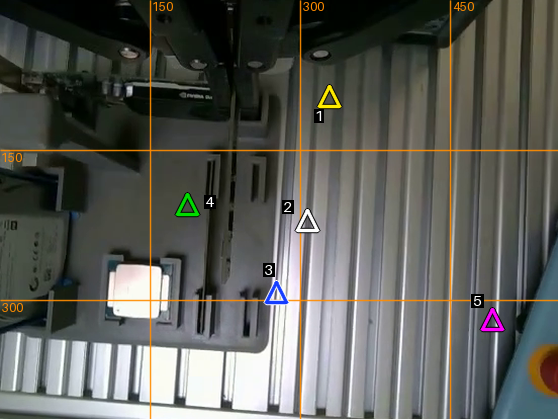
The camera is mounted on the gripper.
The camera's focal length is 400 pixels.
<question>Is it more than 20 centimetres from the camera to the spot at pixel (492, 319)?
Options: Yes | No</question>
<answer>Yes</answer>
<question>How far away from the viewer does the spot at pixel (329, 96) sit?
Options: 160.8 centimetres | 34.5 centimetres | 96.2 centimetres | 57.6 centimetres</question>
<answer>34.5 centimetres</answer>
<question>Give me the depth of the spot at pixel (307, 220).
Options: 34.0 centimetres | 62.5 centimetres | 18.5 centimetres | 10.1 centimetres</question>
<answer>34.0 centimetres</answer>
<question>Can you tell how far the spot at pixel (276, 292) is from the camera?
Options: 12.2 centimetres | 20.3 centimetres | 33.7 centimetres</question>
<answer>33.7 centimetres</answer>
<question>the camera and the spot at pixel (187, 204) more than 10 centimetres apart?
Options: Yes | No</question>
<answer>Yes</answer>
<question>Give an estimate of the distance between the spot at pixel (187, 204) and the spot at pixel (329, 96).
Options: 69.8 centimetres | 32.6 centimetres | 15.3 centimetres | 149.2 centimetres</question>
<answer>15.3 centimetres</answer>
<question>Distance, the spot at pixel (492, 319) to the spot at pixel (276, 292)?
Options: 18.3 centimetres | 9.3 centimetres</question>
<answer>18.3 centimetres</answer>
